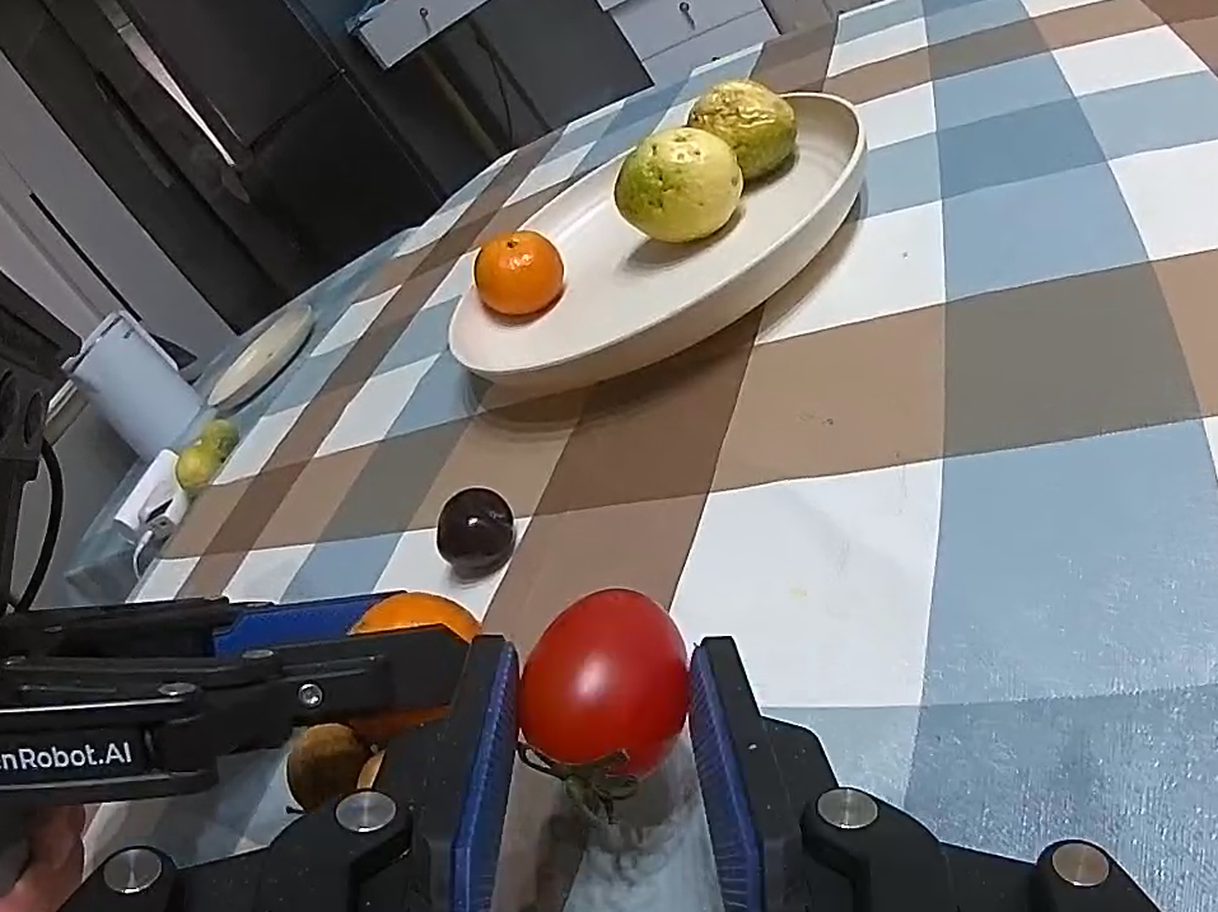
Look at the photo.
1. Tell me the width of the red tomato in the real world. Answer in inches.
Something like 1.1 in.
